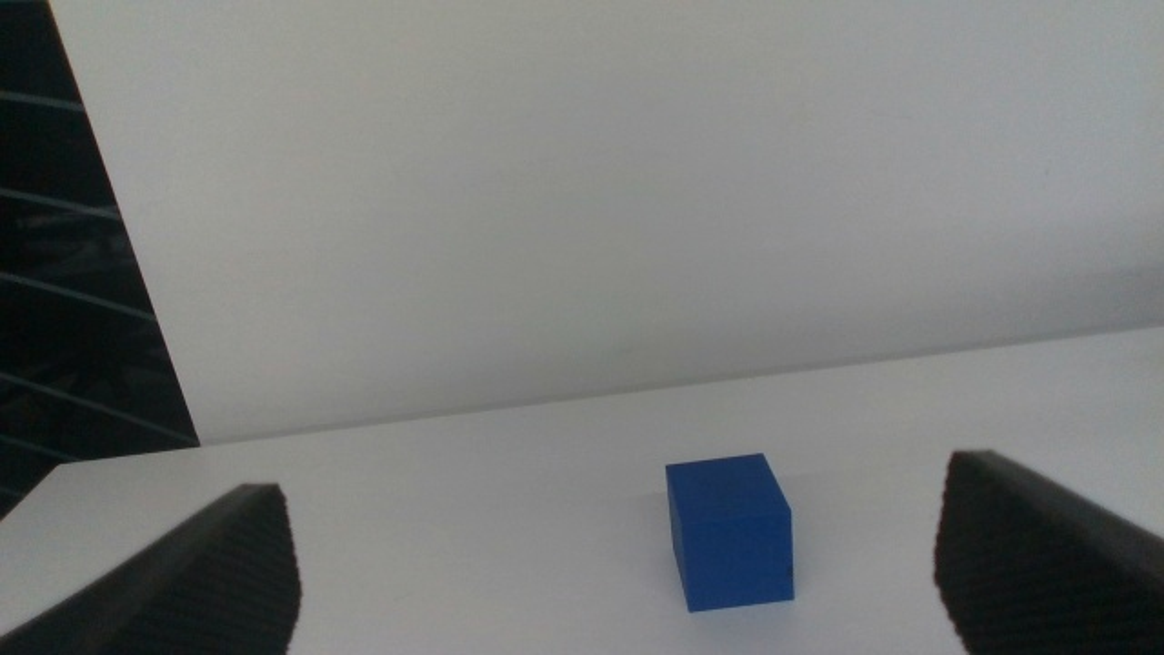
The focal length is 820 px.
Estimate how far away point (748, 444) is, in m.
0.522
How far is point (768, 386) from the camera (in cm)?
59.0
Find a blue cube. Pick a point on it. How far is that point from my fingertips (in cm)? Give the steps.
Where the fingertips would meet: pixel (616, 529), depth: about 11.9 cm
Blue cube: pixel (730, 506), depth: about 37.5 cm
Forward = object depth - fingertip depth = 37.5 - 11.9 = 25.6 cm
Right of the fingertips: about 6.0 cm
Down from the fingertips: about 5.1 cm
Distance = sqrt(forward^2 + right^2 + down^2) = sqrt(25.6^2 + 6.0^2 + 5.1^2) = 26.8 cm
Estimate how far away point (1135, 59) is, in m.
0.574
